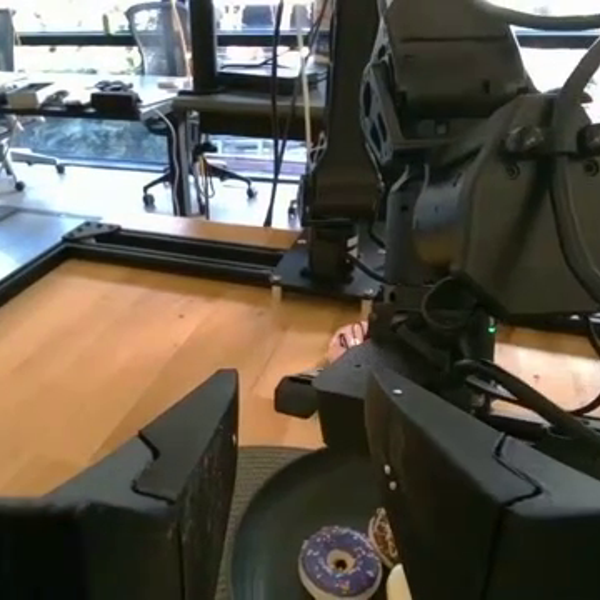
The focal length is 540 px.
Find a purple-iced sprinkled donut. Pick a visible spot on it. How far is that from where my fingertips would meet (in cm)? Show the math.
Where the fingertips would meet: pixel (305, 400), depth: about 11.0 cm
Purple-iced sprinkled donut: pixel (340, 569), depth: about 32.8 cm
Ahead = object depth - fingertip depth = 32.8 - 11.0 = 21.8 cm
Right of the fingertips: about 4.2 cm
Down from the fingertips: about 14.2 cm
Straight-line distance = sqrt(ahead^2 + right^2 + down^2) = sqrt(21.8^2 + 4.2^2 + 14.2^2) = 26.4 cm
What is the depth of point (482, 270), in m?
0.196
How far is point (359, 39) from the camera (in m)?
0.476
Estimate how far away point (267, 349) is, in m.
0.565
